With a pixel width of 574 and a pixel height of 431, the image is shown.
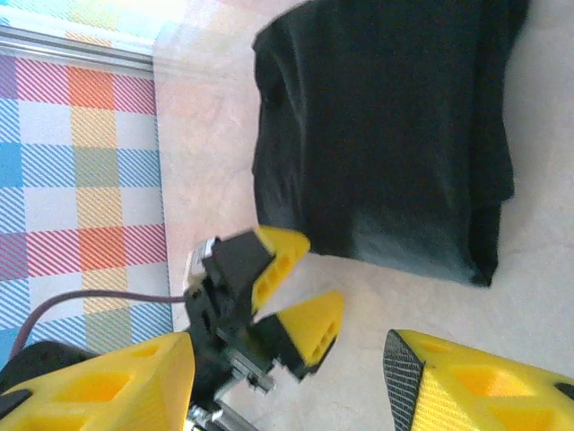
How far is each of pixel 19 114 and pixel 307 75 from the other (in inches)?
26.75

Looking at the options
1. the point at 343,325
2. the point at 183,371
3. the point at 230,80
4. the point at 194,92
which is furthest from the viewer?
the point at 194,92

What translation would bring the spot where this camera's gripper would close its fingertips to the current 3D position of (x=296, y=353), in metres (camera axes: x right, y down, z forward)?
(0.010, 0.076, 0.192)

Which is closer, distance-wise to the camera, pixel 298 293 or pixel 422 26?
pixel 422 26

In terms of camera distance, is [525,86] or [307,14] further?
[307,14]

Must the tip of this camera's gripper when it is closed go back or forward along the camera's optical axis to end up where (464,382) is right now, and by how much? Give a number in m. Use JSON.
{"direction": "back", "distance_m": 0.023}

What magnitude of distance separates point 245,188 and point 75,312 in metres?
0.489

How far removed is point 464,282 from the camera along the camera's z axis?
0.693ft

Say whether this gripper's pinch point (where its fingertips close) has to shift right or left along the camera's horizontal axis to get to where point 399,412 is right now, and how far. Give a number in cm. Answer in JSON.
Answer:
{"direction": "right", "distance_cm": 2.6}

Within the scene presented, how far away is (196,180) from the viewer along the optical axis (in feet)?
1.978

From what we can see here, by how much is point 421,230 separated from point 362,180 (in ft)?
0.175

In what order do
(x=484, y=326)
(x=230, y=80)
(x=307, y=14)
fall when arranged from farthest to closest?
(x=230, y=80) → (x=307, y=14) → (x=484, y=326)

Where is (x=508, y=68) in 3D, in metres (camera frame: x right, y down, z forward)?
(0.133, -0.087, 0.206)

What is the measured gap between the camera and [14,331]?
2.108 ft

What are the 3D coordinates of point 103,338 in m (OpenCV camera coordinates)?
(-0.370, 0.252, 0.721)

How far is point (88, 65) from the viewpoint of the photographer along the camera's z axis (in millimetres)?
760

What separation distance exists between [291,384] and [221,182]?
292 mm

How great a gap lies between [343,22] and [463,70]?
0.104 m

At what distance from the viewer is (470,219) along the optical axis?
0.189 m

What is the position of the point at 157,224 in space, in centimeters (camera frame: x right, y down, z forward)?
(-28.9, 1.9, 81.0)

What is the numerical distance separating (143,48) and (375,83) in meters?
0.721

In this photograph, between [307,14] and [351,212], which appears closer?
[351,212]

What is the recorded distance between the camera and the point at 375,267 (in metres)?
0.296

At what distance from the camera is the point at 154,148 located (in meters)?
0.826

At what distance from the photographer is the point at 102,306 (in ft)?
2.389

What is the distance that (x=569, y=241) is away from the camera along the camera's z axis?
0.613ft

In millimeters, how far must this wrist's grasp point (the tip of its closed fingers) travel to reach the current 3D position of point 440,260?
147
